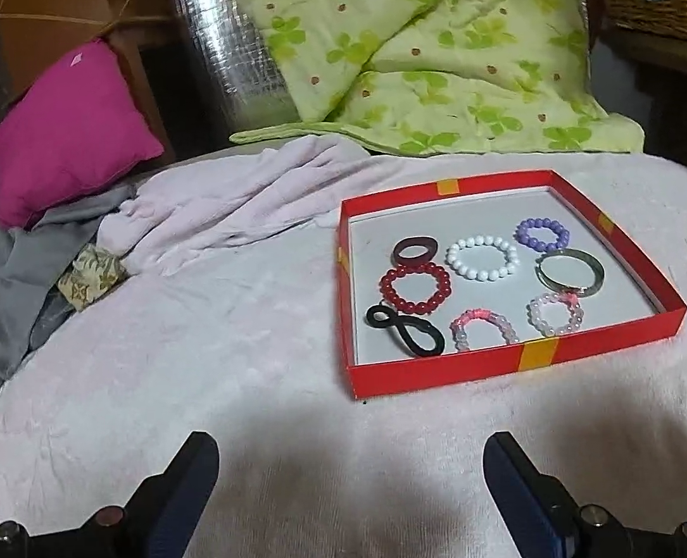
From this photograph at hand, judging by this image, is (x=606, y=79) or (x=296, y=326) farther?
(x=606, y=79)

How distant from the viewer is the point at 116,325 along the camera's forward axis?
16.59 inches

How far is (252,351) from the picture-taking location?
1.047ft

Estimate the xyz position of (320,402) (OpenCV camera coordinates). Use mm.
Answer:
(-17, 86, 263)

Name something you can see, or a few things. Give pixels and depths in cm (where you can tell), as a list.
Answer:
- red tray [513, 364]: 23.3 cm
- dark maroon ring [415, 250]
- pale pink blanket [235, 355]: 32.0 cm
- white bead bracelet [482, 259]
- pale pink bead bracelet [556, 314]
- red bead bracelet [415, 291]

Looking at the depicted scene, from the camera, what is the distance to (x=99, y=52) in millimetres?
615

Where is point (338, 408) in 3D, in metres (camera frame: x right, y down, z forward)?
(-0.004, 0.088, 0.255)

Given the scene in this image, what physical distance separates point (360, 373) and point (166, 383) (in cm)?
18.7

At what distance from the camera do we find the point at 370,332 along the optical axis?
0.30 m

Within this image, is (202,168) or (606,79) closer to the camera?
(202,168)

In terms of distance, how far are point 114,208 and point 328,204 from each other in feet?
1.29

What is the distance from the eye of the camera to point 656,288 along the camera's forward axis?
248 mm

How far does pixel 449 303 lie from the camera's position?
303 millimetres

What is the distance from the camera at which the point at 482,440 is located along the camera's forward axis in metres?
0.21

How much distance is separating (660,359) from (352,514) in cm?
24.5

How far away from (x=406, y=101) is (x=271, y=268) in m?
0.53

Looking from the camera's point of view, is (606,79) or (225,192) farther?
(606,79)

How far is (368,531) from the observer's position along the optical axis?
0.588ft
